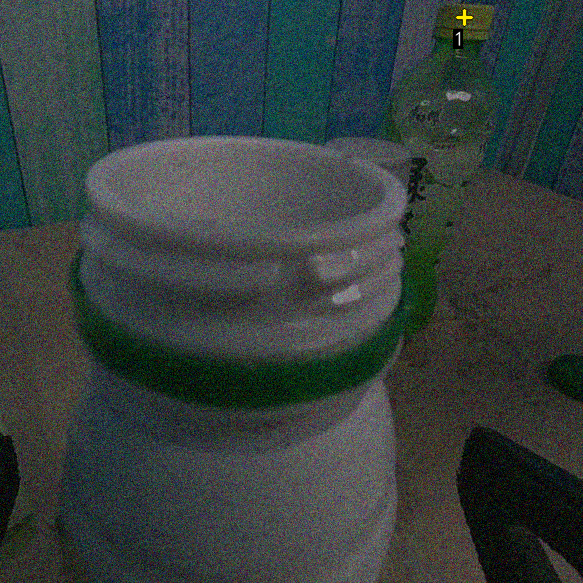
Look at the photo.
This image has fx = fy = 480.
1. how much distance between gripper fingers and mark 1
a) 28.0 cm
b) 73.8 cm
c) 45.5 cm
a
